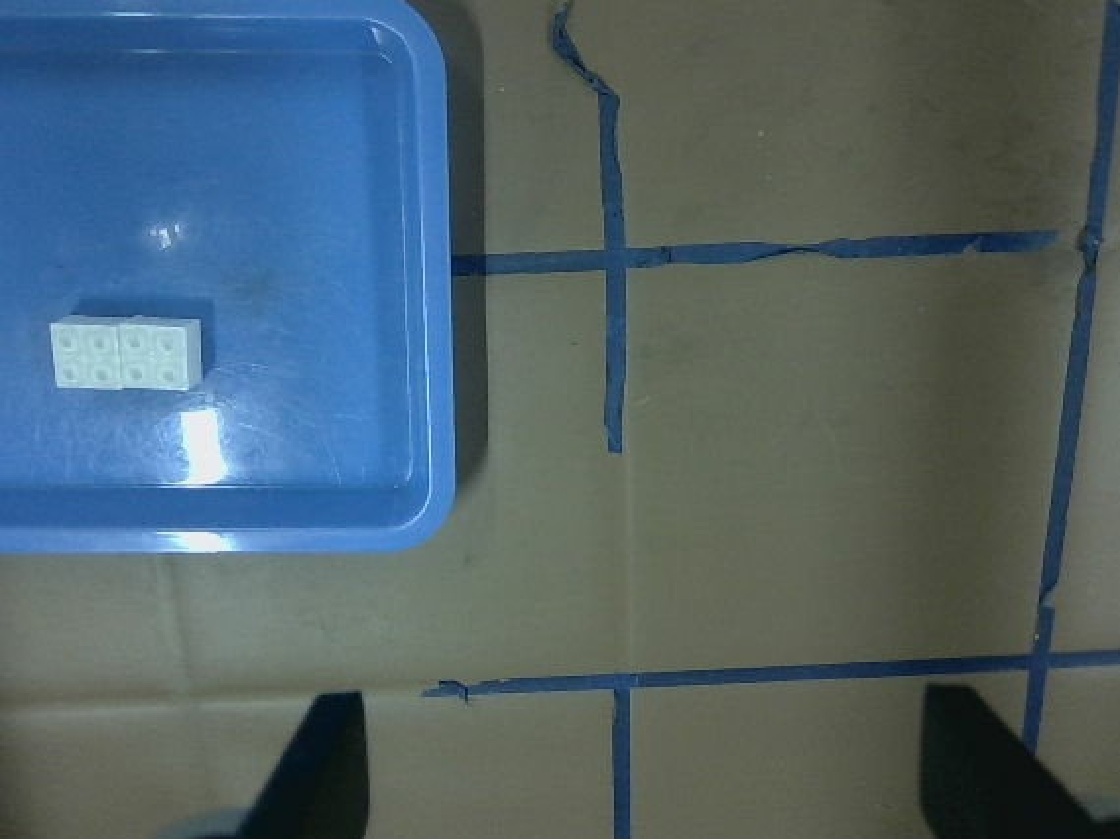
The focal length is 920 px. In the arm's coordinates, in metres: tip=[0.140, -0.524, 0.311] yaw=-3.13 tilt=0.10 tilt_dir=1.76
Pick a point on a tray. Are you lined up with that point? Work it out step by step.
Tray: at (219, 156)
Spot straight below the gripper: (583, 365)
Offset right in the picture: about -0.171 m
Offset up in the picture: about 0.108 m
Picture right, in the arm's axes = (cos(yaw), sin(yaw)) = (cos(-3.13), sin(-3.13)) = (-1.000, -0.012)
Picture up, in the arm's axes = (-sin(yaw), cos(yaw)) = (0.012, -1.000)
Move = offset right * picture right + offset up * picture up = -0.171 * (-1.000, -0.012) + 0.108 * (0.012, -1.000) = (0.172, -0.106) m
New position = tip + move = (0.140, -0.524) + (0.172, -0.106) = (0.312, -0.630) m
Length of the move = sqrt(0.172^2 + (-0.106)^2) = 0.202 m
Lined up (within 0.02 m)? 0.202 >= 0.02, so no
